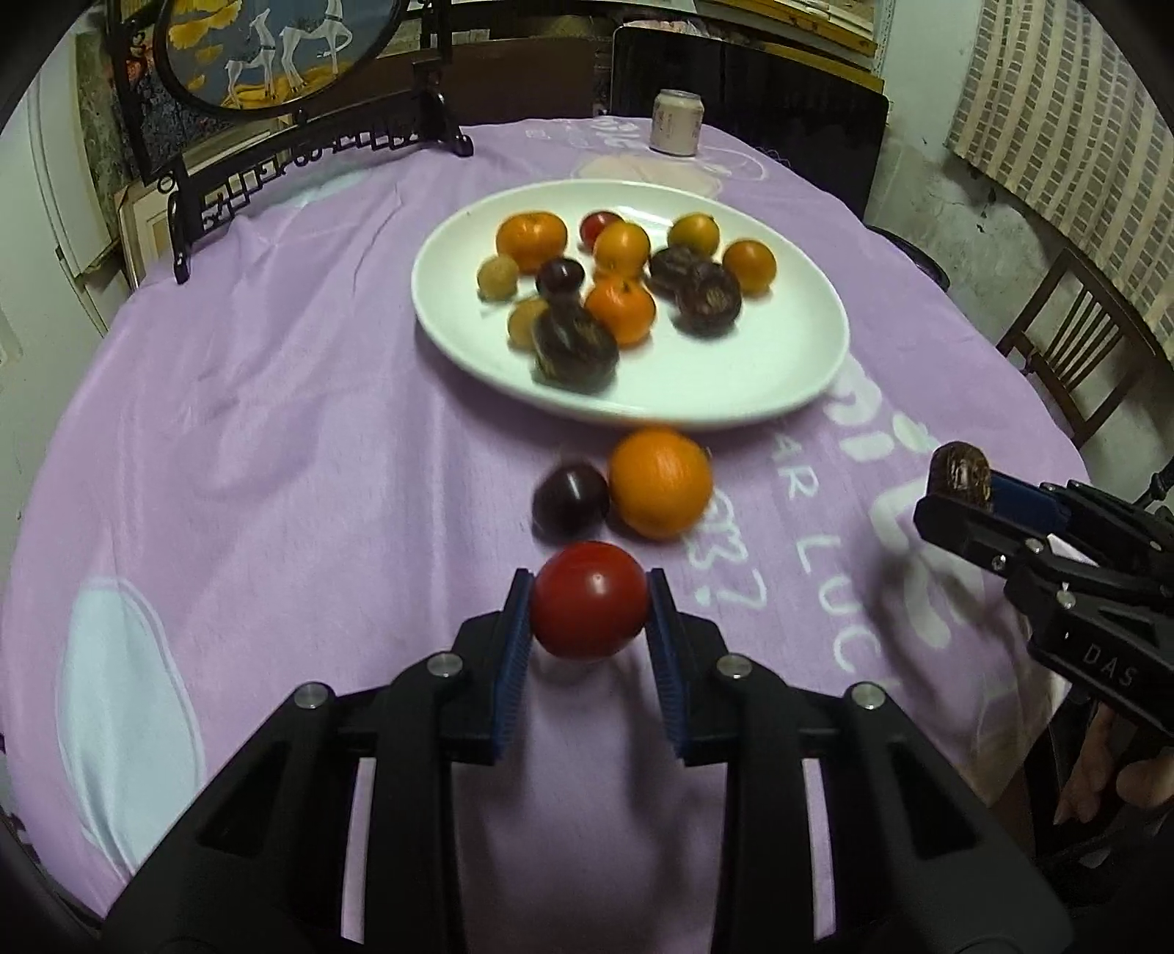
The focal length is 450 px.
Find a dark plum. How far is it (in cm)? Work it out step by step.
Location: (571, 497)
Edge pixels: (531, 502), (610, 502)
Apparent size = 610 - 531 = 79 px
Actual size ≈ 2.8 cm
Depth = focal length × actual size / apparent size = 450 × 2.8 / 79 = 15.9 cm
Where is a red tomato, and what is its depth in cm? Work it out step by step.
Location: (589, 599)
Edge pixels: (531, 597), (649, 603)
Apparent size = √((649 - 531)² + (603 - 597)²) = 118 px
Actual size ≈ 2.8 cm
Depth = focal length × actual size / apparent size = 450 × 2.8 / 118 = 10.7 cm
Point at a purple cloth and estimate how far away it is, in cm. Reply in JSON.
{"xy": [294, 441], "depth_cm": 18.7}
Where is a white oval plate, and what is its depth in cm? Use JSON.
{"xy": [771, 382], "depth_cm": 22.0}
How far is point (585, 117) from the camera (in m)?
0.966
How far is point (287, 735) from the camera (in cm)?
5.0
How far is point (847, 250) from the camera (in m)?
0.342
